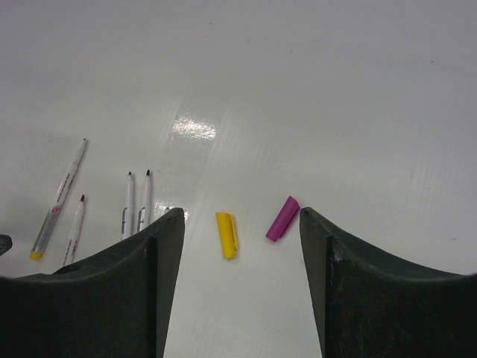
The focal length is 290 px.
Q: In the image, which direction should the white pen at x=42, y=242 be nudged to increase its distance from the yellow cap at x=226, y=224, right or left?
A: left
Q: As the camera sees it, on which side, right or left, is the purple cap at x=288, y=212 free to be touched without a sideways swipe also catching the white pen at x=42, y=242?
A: right
